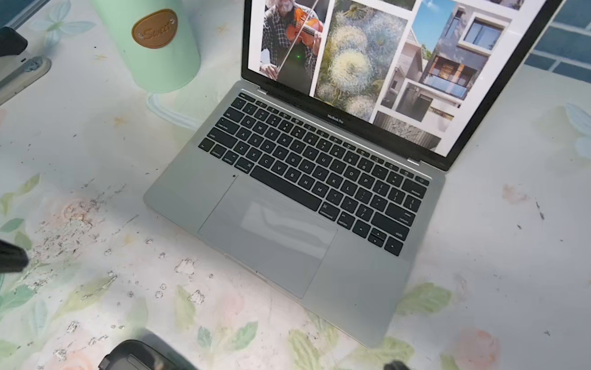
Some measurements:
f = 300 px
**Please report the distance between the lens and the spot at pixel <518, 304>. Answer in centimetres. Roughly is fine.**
32 centimetres

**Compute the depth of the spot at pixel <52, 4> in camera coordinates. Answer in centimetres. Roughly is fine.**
54 centimetres

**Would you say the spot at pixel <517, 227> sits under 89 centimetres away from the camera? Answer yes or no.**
yes

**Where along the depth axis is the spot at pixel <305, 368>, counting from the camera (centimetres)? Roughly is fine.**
29 centimetres

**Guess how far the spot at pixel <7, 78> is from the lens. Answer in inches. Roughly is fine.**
17 inches

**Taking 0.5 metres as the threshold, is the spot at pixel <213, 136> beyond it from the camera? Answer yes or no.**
no

